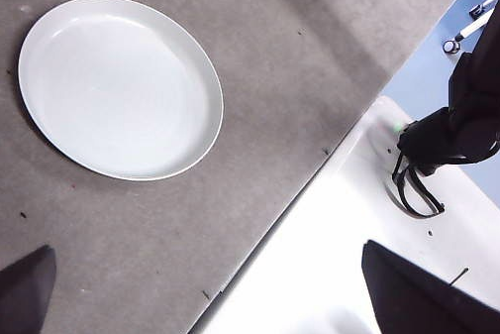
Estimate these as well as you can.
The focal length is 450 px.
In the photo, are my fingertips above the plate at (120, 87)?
no
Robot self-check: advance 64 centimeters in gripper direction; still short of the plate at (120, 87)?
no
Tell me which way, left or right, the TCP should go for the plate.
left
